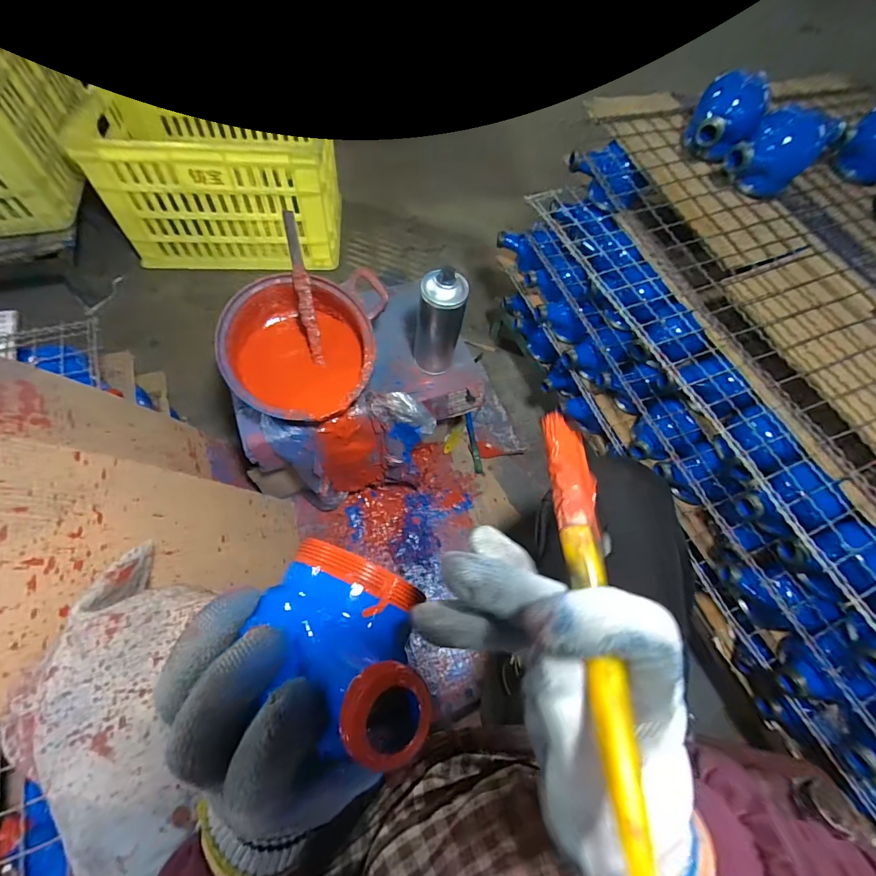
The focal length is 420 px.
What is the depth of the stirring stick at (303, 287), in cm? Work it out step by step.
Endpoints: (287, 210), (317, 363)
Physical span ≈ 21.5 cm
Span in pixels = √((317 − 287)² + (363 − 210)²) = 156 px
Depth = focal length × physical span ÷ span in pixels = 420 × 21.5 ÷ 156 = 57.9 cm
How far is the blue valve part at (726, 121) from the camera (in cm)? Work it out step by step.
Endpoints: (758, 72), (703, 160)
Physical span ≈ 13.9 cm
Span in pixels = √((758 − 703)² + (160 − 72)²) = 104 px
Depth = focal length × physical span ÷ span in pixels = 420 × 13.9 ÷ 104 = 56.1 cm
